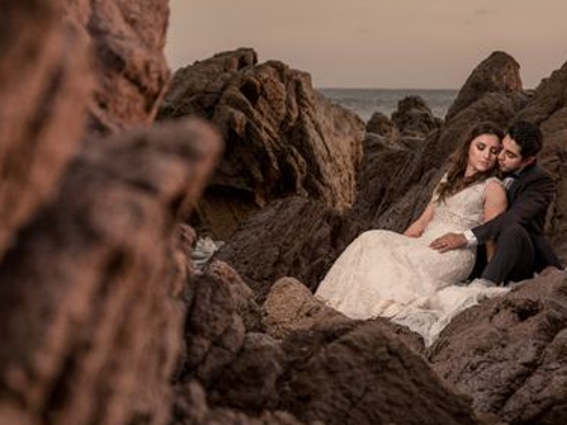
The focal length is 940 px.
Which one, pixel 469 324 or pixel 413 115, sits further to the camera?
pixel 413 115

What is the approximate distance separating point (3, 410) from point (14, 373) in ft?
0.39

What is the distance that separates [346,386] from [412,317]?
20.9ft

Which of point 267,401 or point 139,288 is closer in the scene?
point 139,288

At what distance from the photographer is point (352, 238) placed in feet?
55.0

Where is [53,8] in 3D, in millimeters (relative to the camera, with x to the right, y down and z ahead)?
(-670, -595, 2740)

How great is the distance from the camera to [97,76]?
4574 millimetres

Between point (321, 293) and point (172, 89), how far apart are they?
19033 millimetres

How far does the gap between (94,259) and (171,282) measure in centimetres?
199

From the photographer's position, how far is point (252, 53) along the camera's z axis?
32523 mm

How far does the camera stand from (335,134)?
3080 cm

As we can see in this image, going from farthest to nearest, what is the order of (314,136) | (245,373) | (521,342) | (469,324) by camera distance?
1. (314,136)
2. (469,324)
3. (521,342)
4. (245,373)

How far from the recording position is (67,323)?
9.32ft

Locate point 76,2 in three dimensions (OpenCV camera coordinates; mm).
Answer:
(-1030, -1045, 4674)

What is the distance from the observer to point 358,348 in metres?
6.03

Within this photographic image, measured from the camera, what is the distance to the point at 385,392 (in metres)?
5.80

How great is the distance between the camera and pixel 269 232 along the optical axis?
54.5 feet

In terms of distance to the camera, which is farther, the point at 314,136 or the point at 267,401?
the point at 314,136

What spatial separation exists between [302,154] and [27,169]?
26254 millimetres

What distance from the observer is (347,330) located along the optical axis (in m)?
6.27

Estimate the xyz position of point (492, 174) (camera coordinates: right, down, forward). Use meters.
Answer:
(3.12, -0.57, 14.01)

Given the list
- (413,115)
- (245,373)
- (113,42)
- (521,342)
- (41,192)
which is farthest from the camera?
(413,115)

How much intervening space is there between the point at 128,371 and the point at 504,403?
5.20 metres
